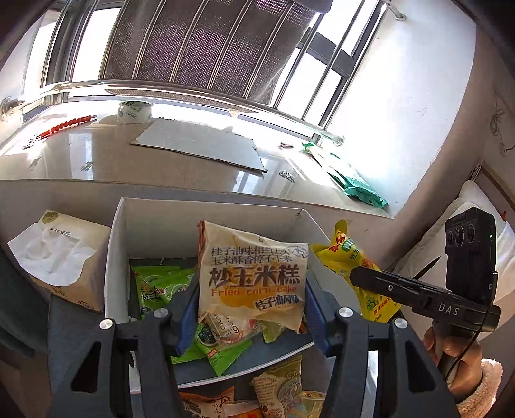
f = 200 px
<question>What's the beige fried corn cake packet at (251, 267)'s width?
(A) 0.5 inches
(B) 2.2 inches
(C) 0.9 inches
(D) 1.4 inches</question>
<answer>B</answer>
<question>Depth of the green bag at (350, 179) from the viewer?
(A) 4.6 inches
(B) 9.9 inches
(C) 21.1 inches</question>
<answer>C</answer>
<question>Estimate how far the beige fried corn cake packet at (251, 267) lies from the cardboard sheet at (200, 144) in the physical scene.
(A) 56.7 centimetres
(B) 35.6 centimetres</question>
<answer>B</answer>
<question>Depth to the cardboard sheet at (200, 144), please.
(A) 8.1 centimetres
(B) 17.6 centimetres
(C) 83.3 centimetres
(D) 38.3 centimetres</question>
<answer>D</answer>
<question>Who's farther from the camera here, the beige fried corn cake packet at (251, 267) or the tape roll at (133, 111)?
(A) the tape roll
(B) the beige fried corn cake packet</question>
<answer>A</answer>
